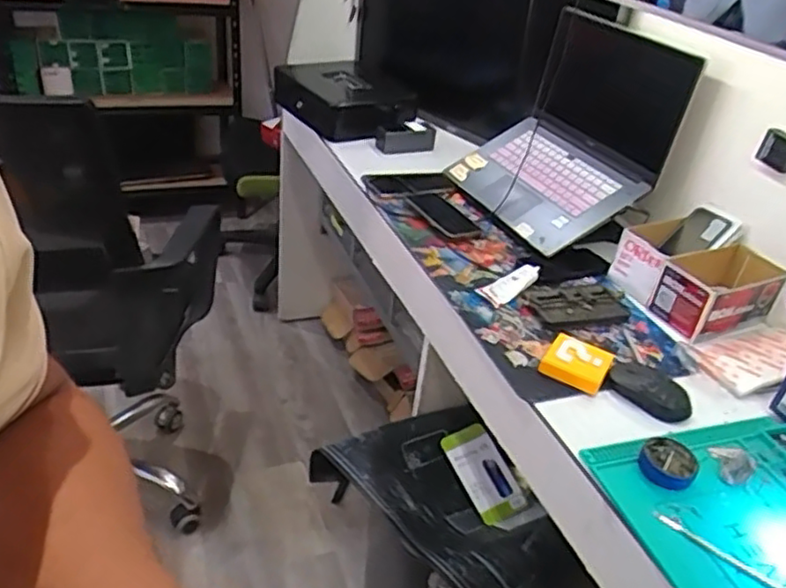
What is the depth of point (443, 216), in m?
1.262
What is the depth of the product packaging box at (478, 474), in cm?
115.8
